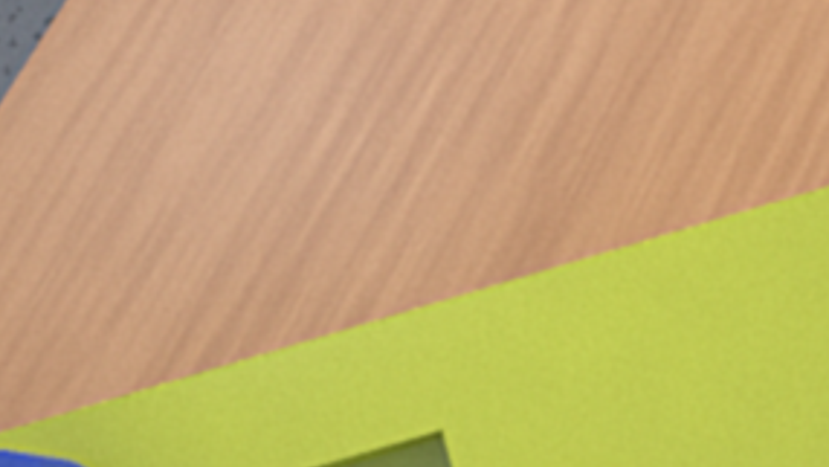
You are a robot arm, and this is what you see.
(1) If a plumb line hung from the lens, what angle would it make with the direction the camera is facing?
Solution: 19°
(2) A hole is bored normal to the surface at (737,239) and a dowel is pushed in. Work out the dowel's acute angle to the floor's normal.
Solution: 0°
